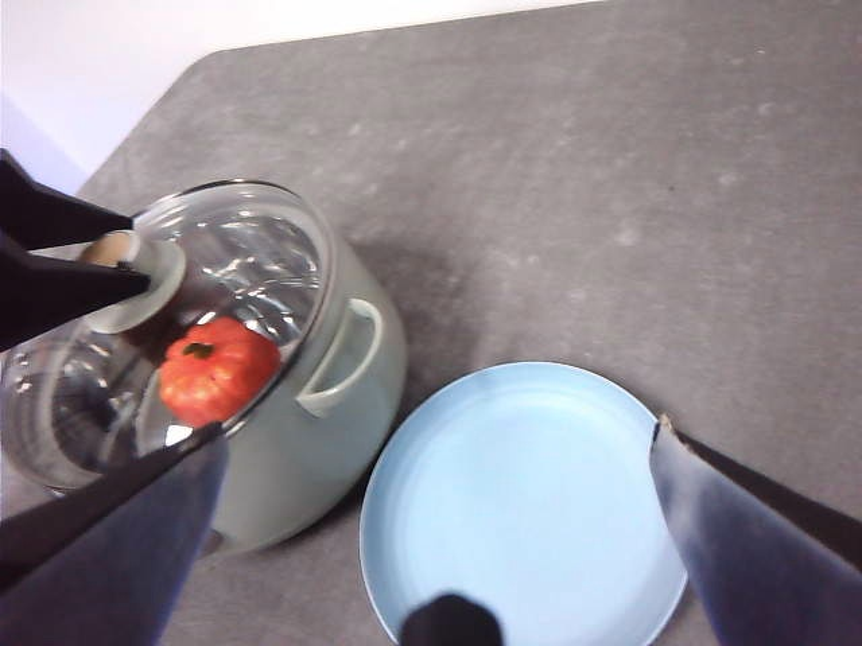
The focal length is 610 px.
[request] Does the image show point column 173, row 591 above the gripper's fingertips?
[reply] No.
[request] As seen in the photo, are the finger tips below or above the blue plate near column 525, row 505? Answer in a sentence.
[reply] In the photo, the finger tips are above the blue plate near column 525, row 505.
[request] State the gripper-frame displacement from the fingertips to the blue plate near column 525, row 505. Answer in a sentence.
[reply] I'd say 5.3cm to the right, 17.4cm down and 19.9cm forward.
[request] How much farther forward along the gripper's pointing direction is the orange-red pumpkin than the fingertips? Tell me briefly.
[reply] 24.4cm forward.
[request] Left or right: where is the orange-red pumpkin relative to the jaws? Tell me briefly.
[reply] Left!
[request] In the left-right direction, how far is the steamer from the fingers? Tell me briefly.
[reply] 7.4cm to the left to line up with the steamer.
